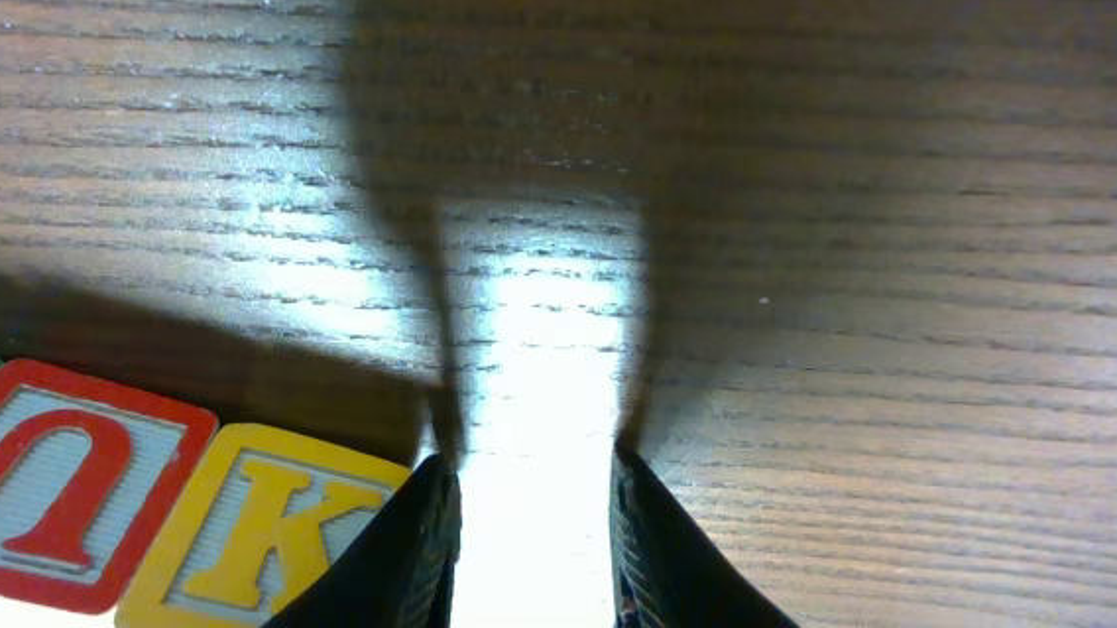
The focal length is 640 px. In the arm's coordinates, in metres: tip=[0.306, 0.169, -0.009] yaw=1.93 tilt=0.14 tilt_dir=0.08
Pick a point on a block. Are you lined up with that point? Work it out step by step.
Block: at (40, 483)
Where the gripper would land: (517, 479)
Error right in the picture ≈ -0.059 m
Error up in the picture ≈ 0.016 m
Picture right, in the arm's axes = (cos(yaw), sin(yaw)) = (cos(1.93), sin(1.93)) = (-0.352, 0.936)
Picture up, in the arm's axes = (-sin(yaw), cos(yaw)) = (-0.936, -0.352)
Move = error right × picture right + error up × picture up = -0.059 × (-0.352, 0.936) + 0.016 × (-0.936, -0.352) = (0.006, -0.061) m
New position = tip + move = (0.306, 0.169) + (0.006, -0.061) = (0.312, 0.108) m
Length of the move = √(0.006² + (-0.061)²) = 0.061 m
Lined up (within 0.02 m)? 0.061 ≥ 0.02, so no
